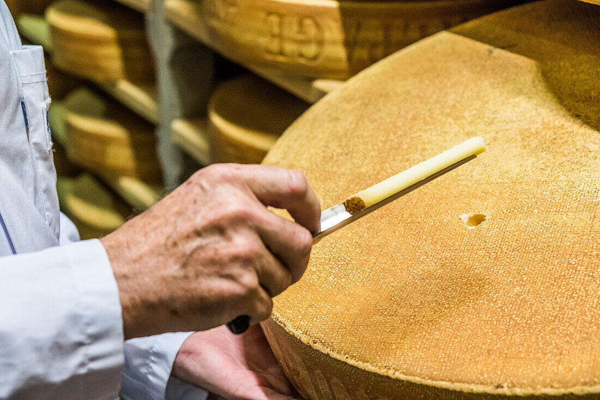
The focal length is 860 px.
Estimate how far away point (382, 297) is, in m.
0.485
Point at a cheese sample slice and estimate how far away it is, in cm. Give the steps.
Location: (414, 174)
Edges: (346, 207), (485, 141)
Size in pixels = √((485 − 346)² + (207 − 141)²) = 154 px
Physical size ≈ 8.8 cm
Depth = focal length × physical size / size in pixels = 860 × 8.8 / 154 = 49.1 cm
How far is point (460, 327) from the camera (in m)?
0.453
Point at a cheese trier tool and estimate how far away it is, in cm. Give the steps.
Location: (387, 196)
Edges: (227, 323), (479, 136)
Size in pixels = √((479 − 227)² + (323 − 136)²) = 314 px
Physical size ≈ 17.7 cm
Depth = focal length × physical size / size in pixels = 860 × 17.7 / 314 = 48.5 cm
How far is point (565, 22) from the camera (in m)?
0.673
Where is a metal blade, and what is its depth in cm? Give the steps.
Location: (345, 217)
Edges: (312, 234), (475, 157)
Size in pixels = √((475 − 312)² + (234 − 157)²) = 180 px
Physical size ≈ 10.0 cm
Depth = focal length × physical size / size in pixels = 860 × 10.0 / 180 = 47.8 cm
